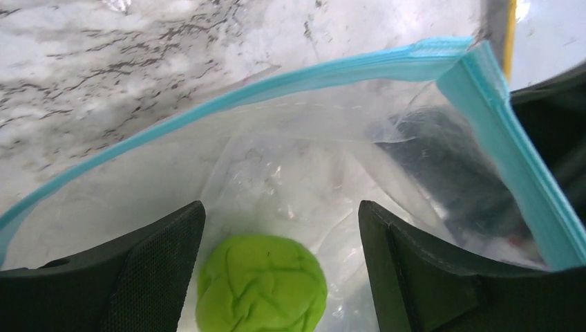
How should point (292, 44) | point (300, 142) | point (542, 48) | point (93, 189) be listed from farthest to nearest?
point (542, 48) > point (300, 142) > point (292, 44) > point (93, 189)

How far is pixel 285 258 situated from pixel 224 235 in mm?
49

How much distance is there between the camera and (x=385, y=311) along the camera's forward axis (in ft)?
0.36

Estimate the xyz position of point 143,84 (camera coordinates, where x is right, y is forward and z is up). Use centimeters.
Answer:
(-6.9, 13.4, 3.9)

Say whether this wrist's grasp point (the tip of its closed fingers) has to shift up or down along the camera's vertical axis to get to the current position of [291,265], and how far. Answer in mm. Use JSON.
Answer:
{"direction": "down", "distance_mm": 31}

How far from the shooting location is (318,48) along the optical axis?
7.29 inches

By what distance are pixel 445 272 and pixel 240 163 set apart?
0.430ft

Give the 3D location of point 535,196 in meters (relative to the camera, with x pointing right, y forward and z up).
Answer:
(0.095, 0.117, -0.010)

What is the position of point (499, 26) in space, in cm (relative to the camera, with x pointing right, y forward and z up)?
(21.0, 30.4, 14.7)

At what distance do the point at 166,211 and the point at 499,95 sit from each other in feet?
0.54

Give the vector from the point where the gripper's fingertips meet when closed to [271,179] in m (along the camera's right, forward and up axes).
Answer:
(-0.008, 0.046, 0.012)

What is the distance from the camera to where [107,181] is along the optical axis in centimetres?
13.7

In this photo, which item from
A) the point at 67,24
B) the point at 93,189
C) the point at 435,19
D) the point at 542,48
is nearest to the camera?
the point at 67,24

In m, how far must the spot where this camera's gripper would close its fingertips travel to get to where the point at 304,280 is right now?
0.04

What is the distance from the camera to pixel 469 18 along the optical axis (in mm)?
278

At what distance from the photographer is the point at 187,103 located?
14.8cm

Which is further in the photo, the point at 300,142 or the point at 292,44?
the point at 300,142

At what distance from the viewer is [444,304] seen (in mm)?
68

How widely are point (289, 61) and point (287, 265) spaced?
11.5cm

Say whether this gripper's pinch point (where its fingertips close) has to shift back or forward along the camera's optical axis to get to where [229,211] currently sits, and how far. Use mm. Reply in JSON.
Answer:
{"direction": "forward", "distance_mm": 33}

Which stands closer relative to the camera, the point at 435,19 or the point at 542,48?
the point at 435,19

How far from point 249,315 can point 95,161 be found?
0.10 meters

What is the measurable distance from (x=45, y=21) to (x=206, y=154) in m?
0.08

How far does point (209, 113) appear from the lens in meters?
0.16

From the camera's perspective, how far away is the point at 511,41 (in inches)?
11.36

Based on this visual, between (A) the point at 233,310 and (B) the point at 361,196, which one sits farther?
(B) the point at 361,196

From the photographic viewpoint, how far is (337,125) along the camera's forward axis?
208mm
